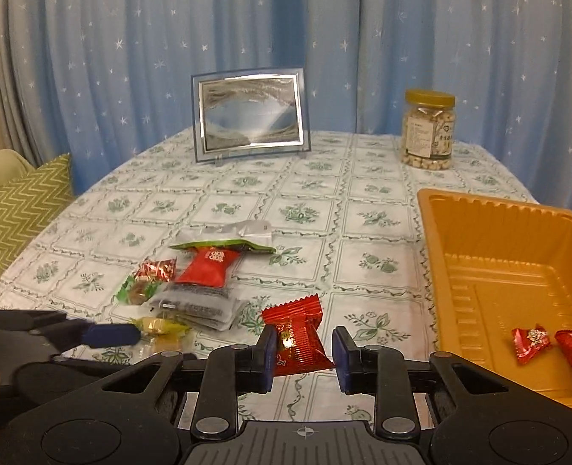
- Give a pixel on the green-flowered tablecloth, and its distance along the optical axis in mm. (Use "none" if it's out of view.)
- 305,226, 382 mm
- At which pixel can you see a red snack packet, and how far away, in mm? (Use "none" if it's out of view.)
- 299,337, 131 mm
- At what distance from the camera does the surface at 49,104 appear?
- about 960 mm
